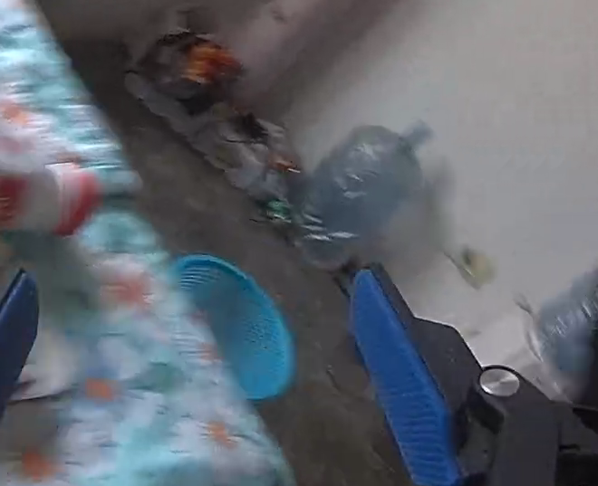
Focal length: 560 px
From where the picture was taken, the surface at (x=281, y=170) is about 1.6 m away.
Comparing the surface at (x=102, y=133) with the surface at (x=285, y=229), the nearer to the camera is the surface at (x=102, y=133).
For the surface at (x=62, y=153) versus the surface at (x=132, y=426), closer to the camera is the surface at (x=132, y=426).
